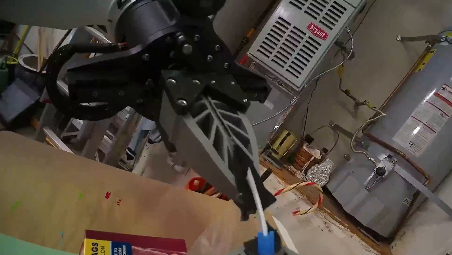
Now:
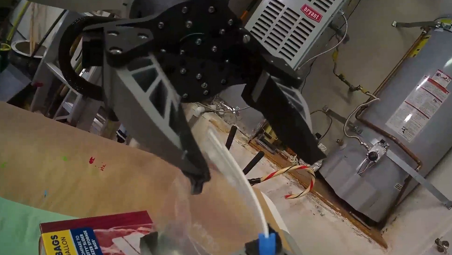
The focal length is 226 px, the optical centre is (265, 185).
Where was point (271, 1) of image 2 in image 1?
[277, 20]
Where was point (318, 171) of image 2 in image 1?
[326, 187]
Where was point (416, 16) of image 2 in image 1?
[421, 29]
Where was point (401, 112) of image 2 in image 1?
[408, 127]
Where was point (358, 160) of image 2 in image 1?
[366, 176]
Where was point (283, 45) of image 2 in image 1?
[290, 63]
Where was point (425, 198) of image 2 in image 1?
[433, 213]
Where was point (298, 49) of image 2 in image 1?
[305, 67]
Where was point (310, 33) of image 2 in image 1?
[316, 51]
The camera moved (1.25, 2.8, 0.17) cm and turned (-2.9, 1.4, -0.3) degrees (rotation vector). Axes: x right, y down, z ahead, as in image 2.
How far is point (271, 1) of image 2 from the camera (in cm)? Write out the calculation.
In image 1: (277, 20)
Lens distortion: too large to triangulate
Depth ≈ 105.3 cm
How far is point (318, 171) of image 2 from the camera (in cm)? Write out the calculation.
In image 1: (326, 187)
Lens distortion: small
Corrected for the turn = (326, 187) rotated by (2.9, -1.4, 0.3) degrees = (320, 176)
Shift in y = 176 - 171 = 5 px, too small to triangulate
Depth ≈ 164.7 cm
